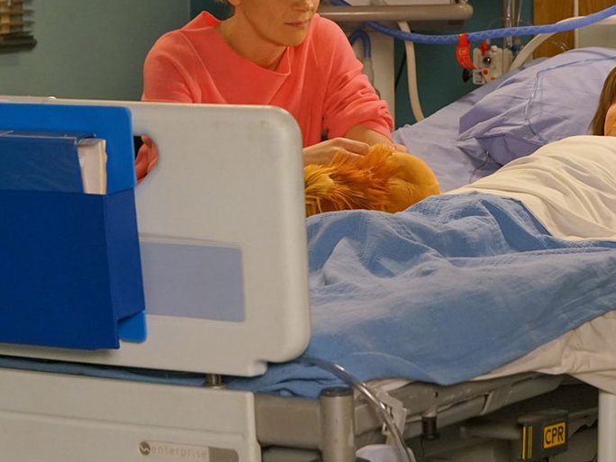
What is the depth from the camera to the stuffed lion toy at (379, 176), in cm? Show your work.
Edge pixels: (304, 183), (436, 178)
Real size across the view ≈ 17.6 cm
Apparent size = √((436 - 304)² + (183 - 178)²) = 132 px
Focal length ≈ 2750 px
Distance = focal length · real size / apparent size = 2750 · 17.6 / 132 = 366.7 cm
